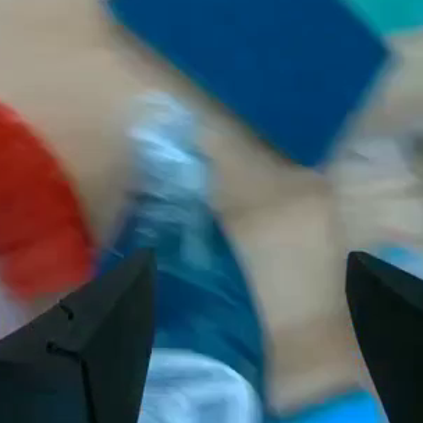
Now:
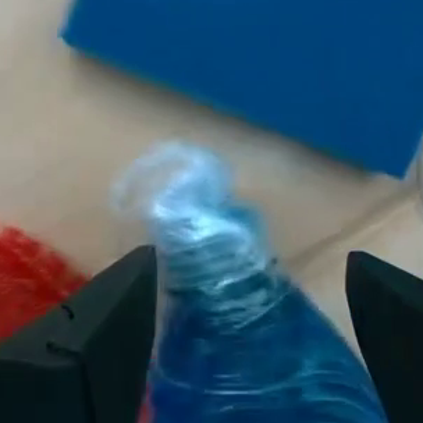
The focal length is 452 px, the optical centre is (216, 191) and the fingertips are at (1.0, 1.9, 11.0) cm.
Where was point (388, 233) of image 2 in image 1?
[300, 215]
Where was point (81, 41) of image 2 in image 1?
[120, 9]
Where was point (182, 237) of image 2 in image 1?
[154, 156]
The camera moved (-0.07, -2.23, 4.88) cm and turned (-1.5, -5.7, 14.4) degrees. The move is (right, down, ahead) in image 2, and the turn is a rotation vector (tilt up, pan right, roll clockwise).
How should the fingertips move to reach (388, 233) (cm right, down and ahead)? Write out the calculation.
Same point in image 1: (300, 215)
Lens distortion: small
With the camera's turn undone = (300, 215) rotated by (1.5, 5.7, -14.4) degrees = (349, 176)
Parallax in y = 176 - 233 = -57 px
Pixels from centre = 176 - 191 = -15 px
Depth = (focal length * move down - pixels from centre * move ahead) / parallax = (452 * (-2.23) - (-15) * 4.88) / (-57) = (-1007.96 - (-73.2)) / (-57) = -934.76 / (-57) = 16.4 cm
Right of the camera = (x - centre x) * depth / focal length = (388 - 216) * 16.4 / 452 = 6.2 cm
Down from the camera = (y - centre y) * depth / focal length = (233 - 191) * 16.4 / 452 = 1.5 cm
From the fingertips = (right, down, depth) - fingertips = (6.2, 1.5, 16.4) - (1.0, 1.9, 11.0) = (5.2, -0.4, 5.4) cm
Would closing now pinch that exact spot? no
